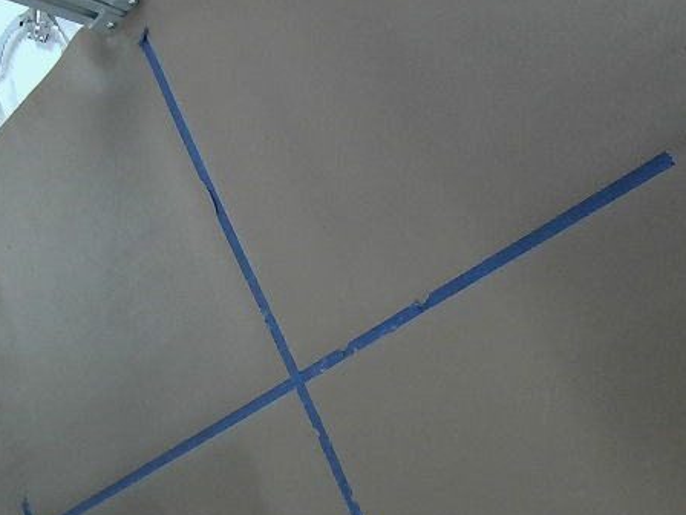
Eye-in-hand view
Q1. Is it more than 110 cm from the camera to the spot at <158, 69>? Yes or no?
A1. No

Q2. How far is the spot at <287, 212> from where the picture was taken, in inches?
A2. About 22.7 in

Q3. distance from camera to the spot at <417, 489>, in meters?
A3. About 0.511 m

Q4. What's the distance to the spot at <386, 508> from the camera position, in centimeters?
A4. About 52.5 cm

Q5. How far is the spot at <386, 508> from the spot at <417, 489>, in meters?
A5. About 0.032 m

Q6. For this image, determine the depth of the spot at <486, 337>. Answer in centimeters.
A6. About 48.1 cm

